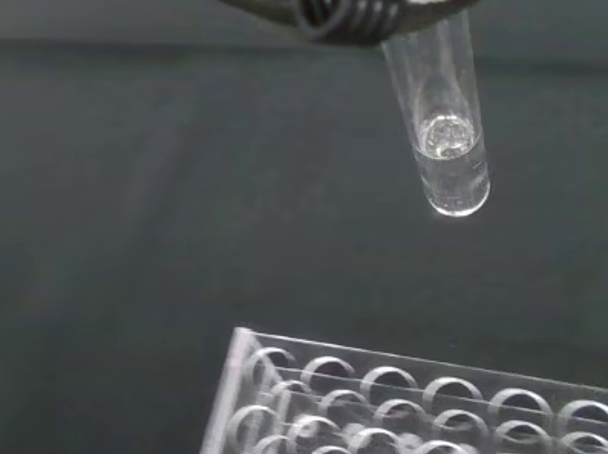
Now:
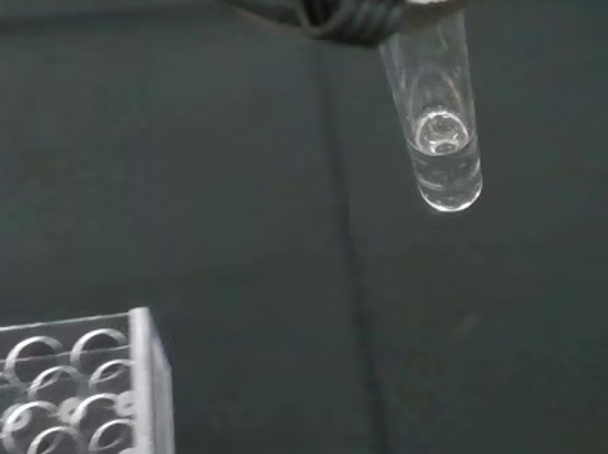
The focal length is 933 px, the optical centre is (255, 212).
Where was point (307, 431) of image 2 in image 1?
out of view
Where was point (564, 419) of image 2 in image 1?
out of view
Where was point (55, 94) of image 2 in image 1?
out of view
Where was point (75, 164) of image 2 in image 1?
out of view
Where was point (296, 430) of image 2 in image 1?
out of view
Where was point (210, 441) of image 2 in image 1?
out of view
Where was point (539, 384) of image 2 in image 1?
out of view
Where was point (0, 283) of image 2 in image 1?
out of view
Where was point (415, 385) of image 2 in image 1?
out of view
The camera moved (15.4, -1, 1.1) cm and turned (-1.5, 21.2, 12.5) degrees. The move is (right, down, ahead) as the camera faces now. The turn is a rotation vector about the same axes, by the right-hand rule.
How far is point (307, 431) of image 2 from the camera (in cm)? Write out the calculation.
Same point in image 1: out of view, so can't triangulate
Depth by eye ≈ 40.1 cm
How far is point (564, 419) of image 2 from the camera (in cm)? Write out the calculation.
Same point in image 1: out of view, so can't triangulate
Depth by eye ≈ 39.9 cm
